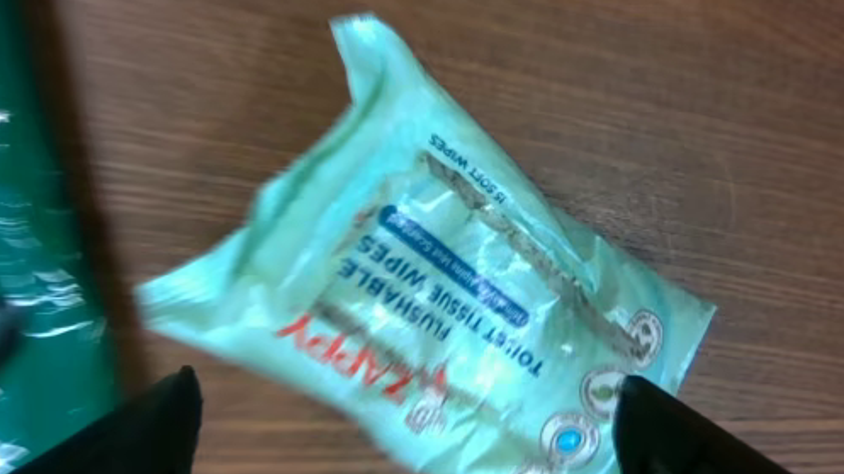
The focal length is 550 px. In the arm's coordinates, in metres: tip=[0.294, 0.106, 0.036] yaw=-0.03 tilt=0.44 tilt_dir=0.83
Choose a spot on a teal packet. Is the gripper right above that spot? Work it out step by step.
Teal packet: at (406, 291)
Spot straight below the gripper: (374, 350)
Gap right in the image: about 0.007 m
Gap up in the image: about 0.013 m
Image right, in the arm's axes = (cos(yaw), sin(yaw)) = (cos(-0.03), sin(-0.03)) = (1.000, -0.030)
Image up, in the arm's axes = (-sin(yaw), cos(yaw)) = (0.030, 1.000)
Move = gap right * image right + gap up * image up = 0.007 * (1.000, -0.030) + 0.013 * (0.030, 1.000) = (0.007, 0.013) m
Goal = tip + move = (0.294, 0.106) + (0.007, 0.013) = (0.301, 0.119) m
Distance to move = sqrt(0.007^2 + 0.013^2) = 0.015 m
Lined up (within 0.02 m)? 0.015 < 0.02, so yes
